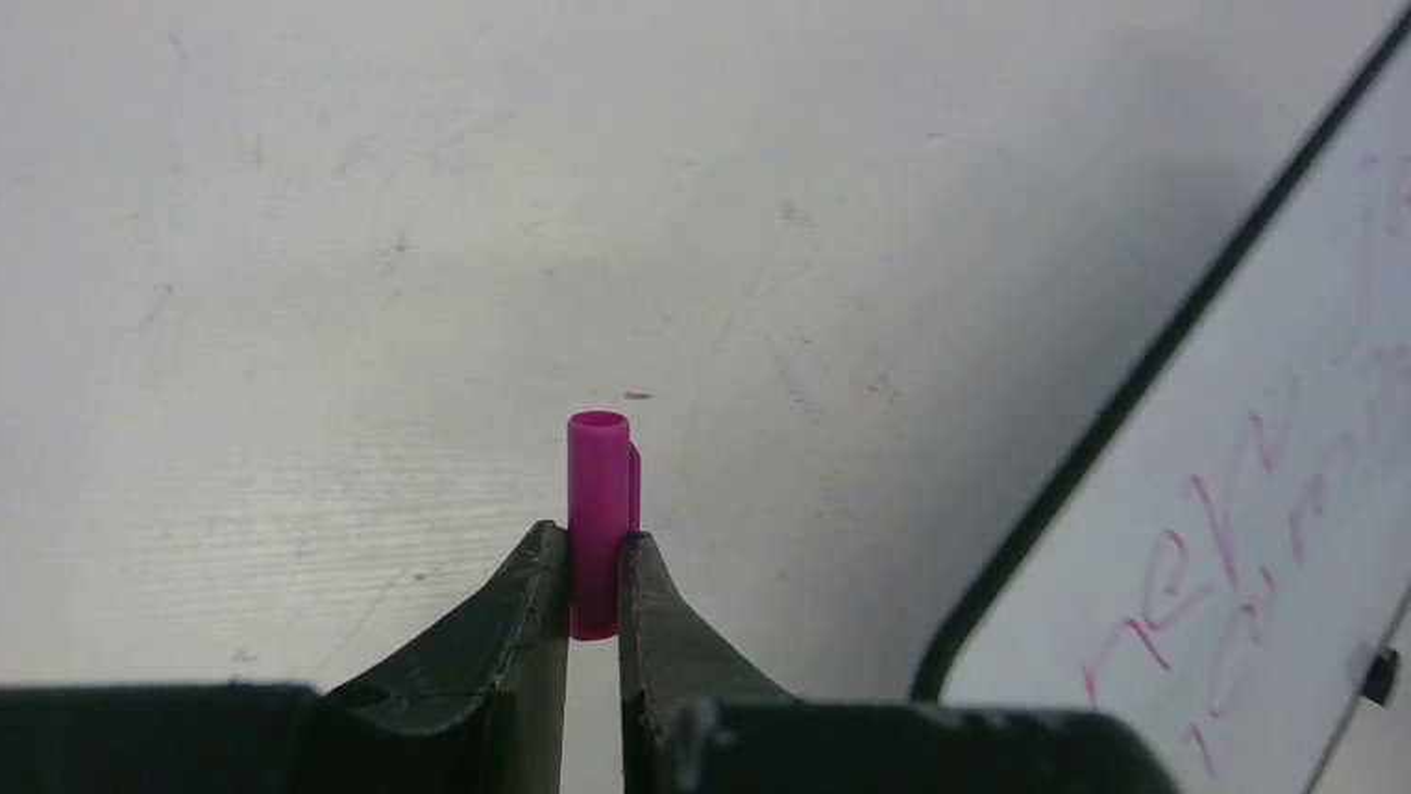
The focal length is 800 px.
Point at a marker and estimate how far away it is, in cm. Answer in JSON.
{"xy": [601, 454], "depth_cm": 13.6}
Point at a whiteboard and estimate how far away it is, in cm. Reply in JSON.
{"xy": [1184, 596], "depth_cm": 24.4}
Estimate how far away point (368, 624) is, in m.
0.320
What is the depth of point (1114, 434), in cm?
19.7
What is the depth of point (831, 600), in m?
0.365
